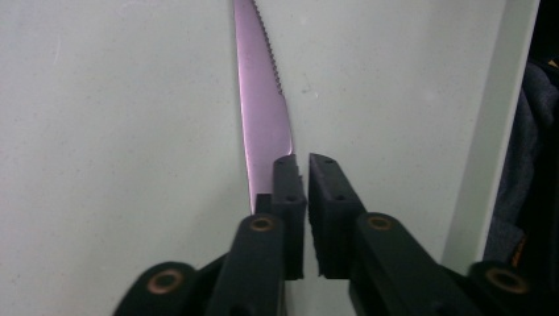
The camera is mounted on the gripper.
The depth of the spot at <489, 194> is 5 in.
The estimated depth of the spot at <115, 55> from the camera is 5 in.
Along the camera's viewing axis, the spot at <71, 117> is 5 in out.
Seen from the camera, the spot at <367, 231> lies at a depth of 3 in.
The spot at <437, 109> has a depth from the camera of 6 in.
